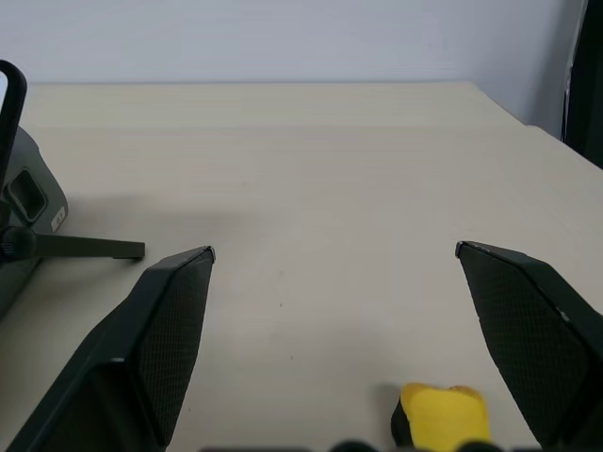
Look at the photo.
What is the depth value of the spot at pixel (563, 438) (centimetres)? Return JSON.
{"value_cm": 6.5}
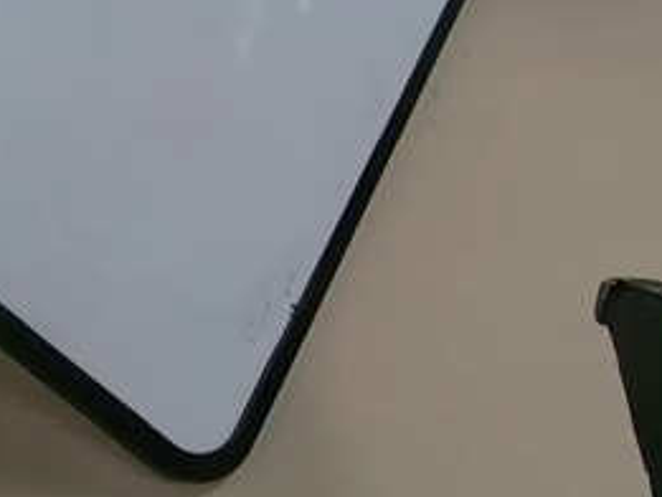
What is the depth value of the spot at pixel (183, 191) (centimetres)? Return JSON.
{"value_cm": 19.1}
